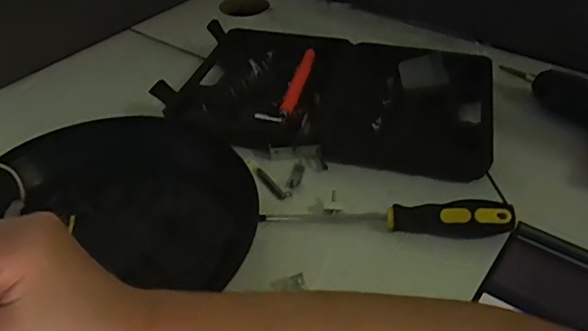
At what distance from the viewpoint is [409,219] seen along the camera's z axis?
438mm

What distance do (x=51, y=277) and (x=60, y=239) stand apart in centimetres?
2.2

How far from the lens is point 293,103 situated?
0.548m

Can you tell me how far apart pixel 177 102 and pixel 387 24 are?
0.311 metres

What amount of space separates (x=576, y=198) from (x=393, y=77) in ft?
0.810

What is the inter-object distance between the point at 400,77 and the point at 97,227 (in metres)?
0.380

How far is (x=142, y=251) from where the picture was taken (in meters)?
0.439

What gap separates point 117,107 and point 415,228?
0.386 metres

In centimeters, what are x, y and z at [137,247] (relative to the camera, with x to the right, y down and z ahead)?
(-13.6, 7.1, 44.2)

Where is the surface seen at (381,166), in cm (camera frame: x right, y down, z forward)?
(8.9, 0.1, 52.0)

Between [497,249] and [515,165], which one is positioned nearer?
[497,249]

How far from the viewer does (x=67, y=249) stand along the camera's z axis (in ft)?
0.802

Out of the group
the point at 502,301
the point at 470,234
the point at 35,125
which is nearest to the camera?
the point at 470,234

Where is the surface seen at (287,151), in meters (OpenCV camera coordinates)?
(-0.006, -0.014, 0.519)

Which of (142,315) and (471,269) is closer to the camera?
(142,315)

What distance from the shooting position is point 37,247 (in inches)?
9.03

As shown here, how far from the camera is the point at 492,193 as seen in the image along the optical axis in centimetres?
47.7

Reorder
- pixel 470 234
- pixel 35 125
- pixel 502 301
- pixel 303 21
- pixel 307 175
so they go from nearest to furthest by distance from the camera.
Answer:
1. pixel 470 234
2. pixel 307 175
3. pixel 502 301
4. pixel 35 125
5. pixel 303 21

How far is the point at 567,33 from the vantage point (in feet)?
1.738

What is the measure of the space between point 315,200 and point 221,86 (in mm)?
189

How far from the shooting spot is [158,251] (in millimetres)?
436

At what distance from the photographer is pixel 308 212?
0.469 metres
